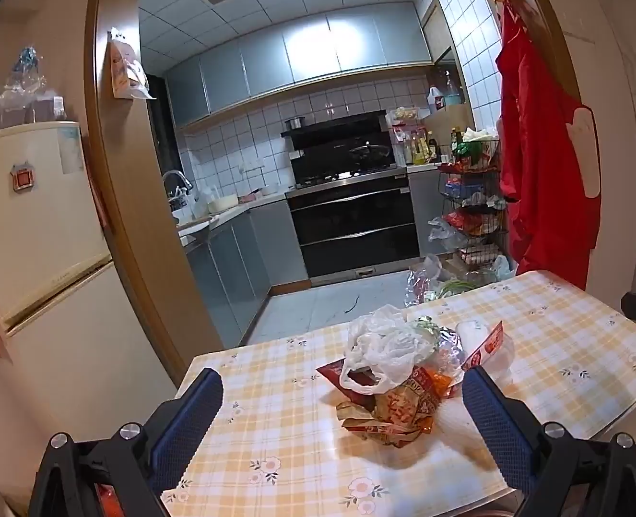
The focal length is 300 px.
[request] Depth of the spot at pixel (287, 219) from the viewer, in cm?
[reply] 221.2 centimetres from the camera.
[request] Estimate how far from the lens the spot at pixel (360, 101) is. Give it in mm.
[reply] 2352 millimetres or so.
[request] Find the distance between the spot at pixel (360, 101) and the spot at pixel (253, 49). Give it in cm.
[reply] Around 105.6 centimetres, point to point.
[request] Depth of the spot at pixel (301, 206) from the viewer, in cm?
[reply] Around 217.1 centimetres.
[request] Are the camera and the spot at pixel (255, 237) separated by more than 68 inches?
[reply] Yes.
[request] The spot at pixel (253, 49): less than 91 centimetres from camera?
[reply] No.
